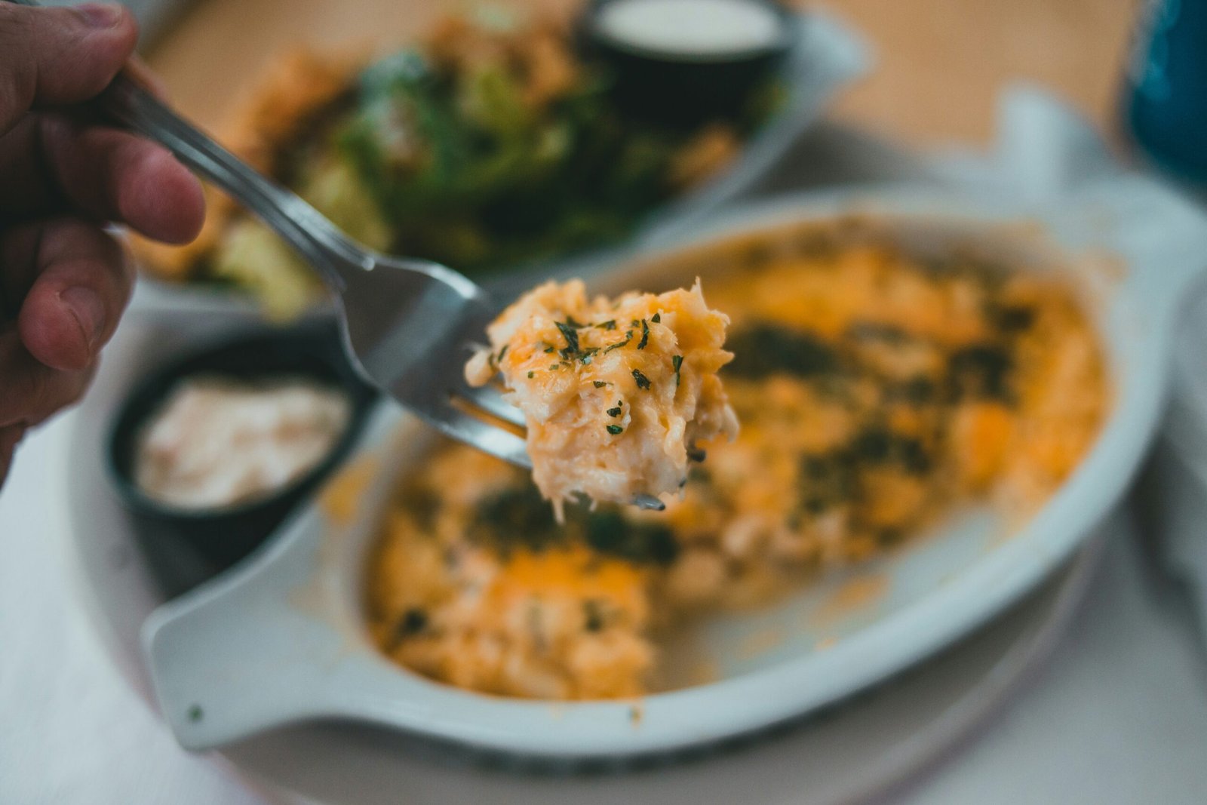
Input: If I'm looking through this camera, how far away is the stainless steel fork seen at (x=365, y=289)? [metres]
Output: 0.20m
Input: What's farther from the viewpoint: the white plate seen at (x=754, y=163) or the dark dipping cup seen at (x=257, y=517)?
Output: the white plate
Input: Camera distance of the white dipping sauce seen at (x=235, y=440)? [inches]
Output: 10in
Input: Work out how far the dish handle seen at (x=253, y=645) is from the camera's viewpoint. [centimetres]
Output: 20cm
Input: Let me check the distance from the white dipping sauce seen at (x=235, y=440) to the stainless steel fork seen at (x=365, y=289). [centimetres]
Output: 7cm
